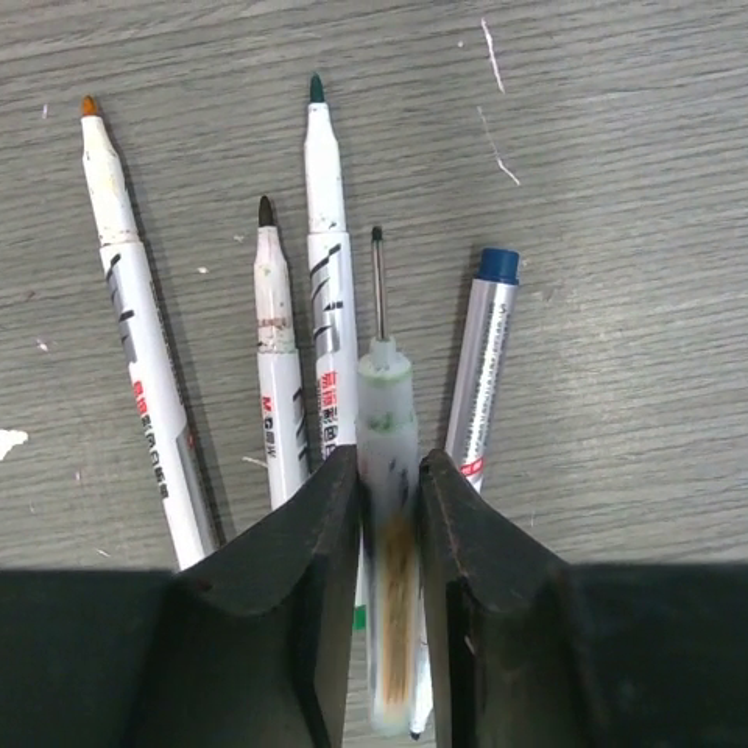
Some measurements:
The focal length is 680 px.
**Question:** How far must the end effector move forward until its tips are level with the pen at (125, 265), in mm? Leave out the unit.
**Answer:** 38

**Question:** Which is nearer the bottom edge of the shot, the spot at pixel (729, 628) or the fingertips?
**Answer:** the spot at pixel (729, 628)

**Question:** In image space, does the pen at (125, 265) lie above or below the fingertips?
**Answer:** above

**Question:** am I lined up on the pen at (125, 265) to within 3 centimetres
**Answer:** no

